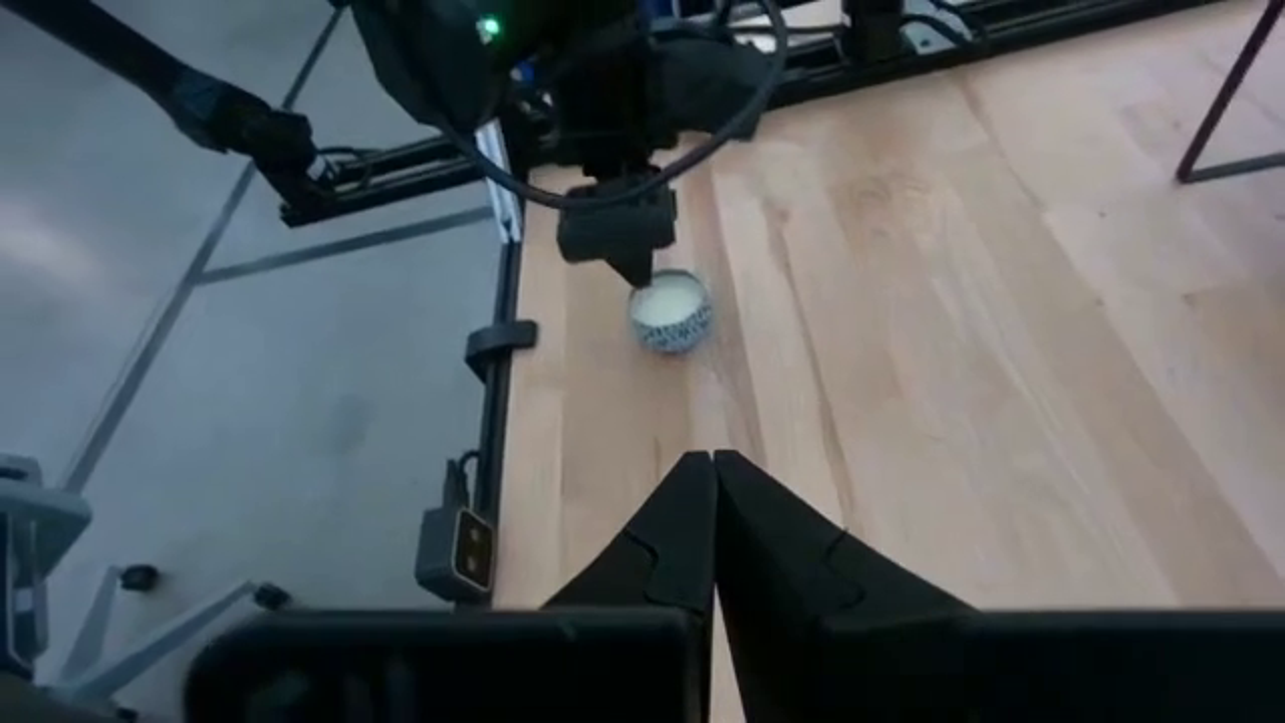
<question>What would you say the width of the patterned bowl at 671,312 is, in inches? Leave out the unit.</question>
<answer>2.4</answer>
